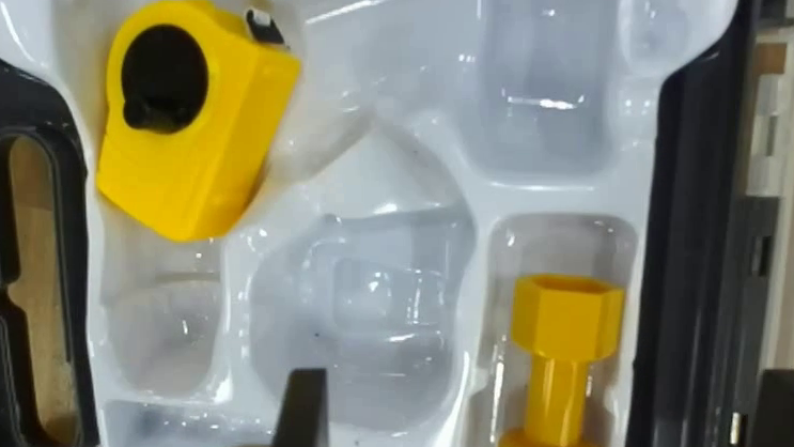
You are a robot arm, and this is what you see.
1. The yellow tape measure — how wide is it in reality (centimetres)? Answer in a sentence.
The width of the yellow tape measure is 4.9 cm.
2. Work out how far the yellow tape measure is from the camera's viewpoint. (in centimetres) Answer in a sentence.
The camera depth at the yellow tape measure is 21.4 cm.
